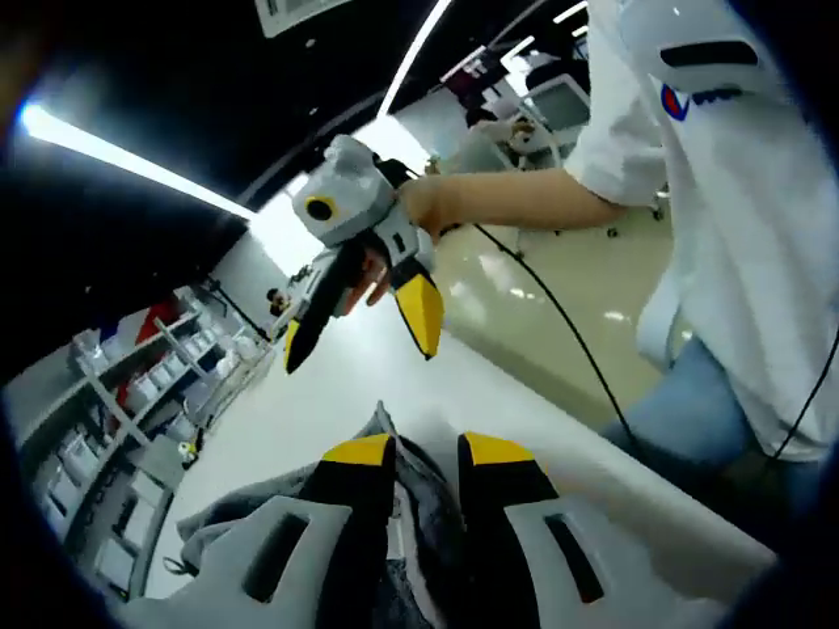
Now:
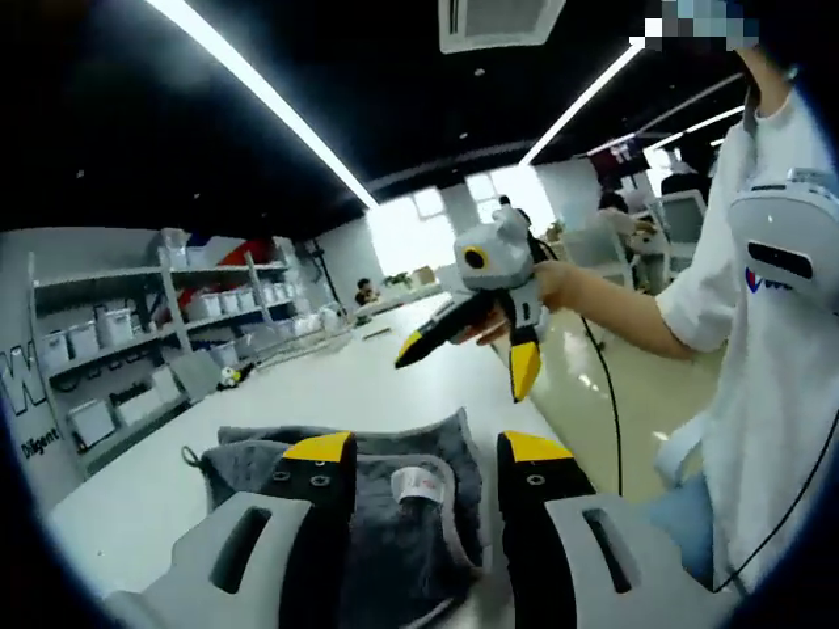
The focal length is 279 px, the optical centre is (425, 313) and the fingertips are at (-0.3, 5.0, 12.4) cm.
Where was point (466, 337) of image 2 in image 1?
[351, 303]
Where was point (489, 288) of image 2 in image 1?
[351, 237]
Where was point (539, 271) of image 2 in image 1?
[402, 195]
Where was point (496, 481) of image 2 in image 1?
[460, 483]
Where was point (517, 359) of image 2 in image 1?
[407, 303]
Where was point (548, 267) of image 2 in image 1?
[412, 187]
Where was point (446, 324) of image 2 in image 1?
[320, 298]
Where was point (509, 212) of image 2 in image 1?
[345, 142]
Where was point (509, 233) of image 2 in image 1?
[350, 164]
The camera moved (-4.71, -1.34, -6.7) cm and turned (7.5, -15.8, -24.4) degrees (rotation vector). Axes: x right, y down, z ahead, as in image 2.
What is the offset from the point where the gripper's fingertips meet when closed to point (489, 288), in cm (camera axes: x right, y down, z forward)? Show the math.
In image 1: (351, 237)
Lens distortion: too large to triangulate
Depth by eye ~ 29.7 cm
Right of the camera ~ 7.0 cm
Down from the camera ~ -2.7 cm
From the fingertips = (right, down, depth) - fingertips = (7.0, -2.7, 29.7) - (-0.3, 5.0, 12.4) = (7.3, -7.7, 17.3) cm
Would the fingertips close on that exact spot? no
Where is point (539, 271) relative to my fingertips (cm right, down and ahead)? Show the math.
In image 1: (402, 195)
Lens distortion: too large to triangulate
Depth by eye ~ 28.9 cm
Right of the camera ~ 12.7 cm
Down from the camera ~ -4.6 cm
From the fingertips = (right, down, depth) - fingertips = (12.7, -4.6, 28.9) - (-0.3, 5.0, 12.4) = (13.0, -9.6, 16.5) cm
Would the fingertips close on that exact spot? no
